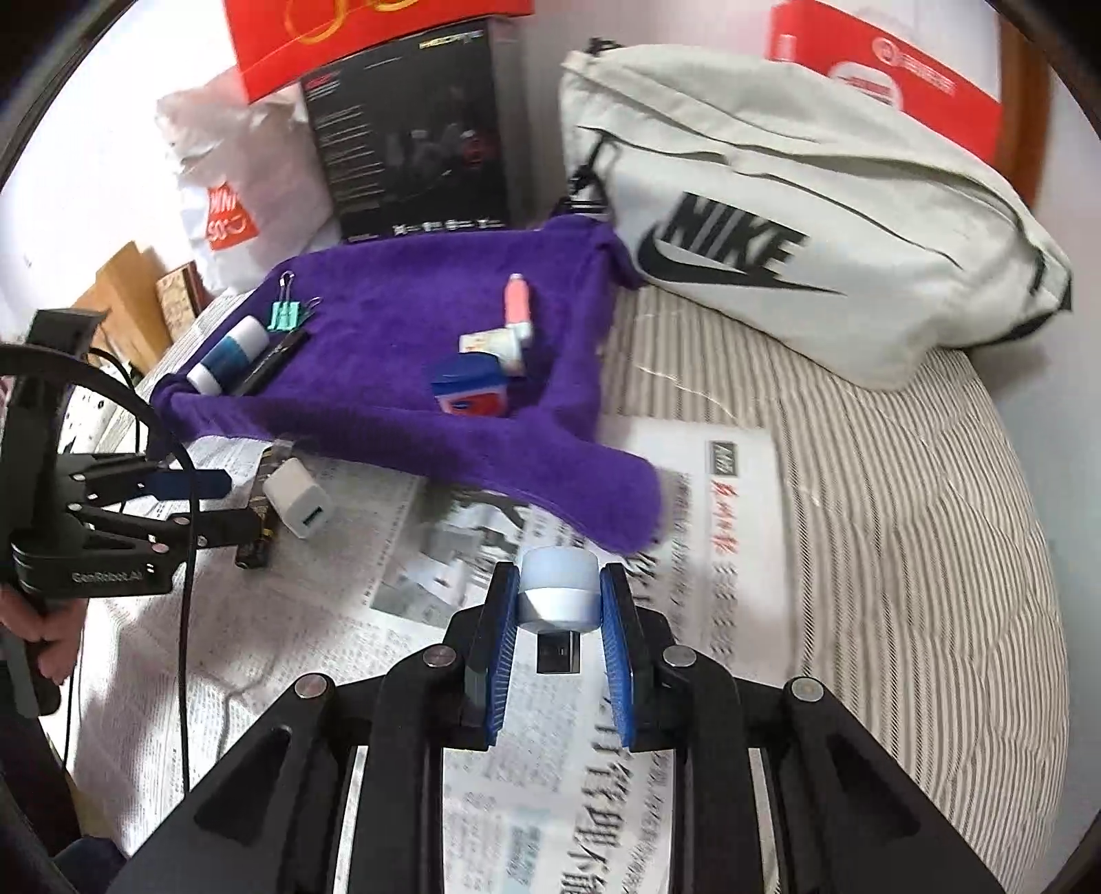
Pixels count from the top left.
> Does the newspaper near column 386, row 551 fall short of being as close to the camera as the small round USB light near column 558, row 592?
yes
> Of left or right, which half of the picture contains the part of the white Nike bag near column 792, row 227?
right
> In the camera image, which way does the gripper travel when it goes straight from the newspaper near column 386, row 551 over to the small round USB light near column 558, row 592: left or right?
right
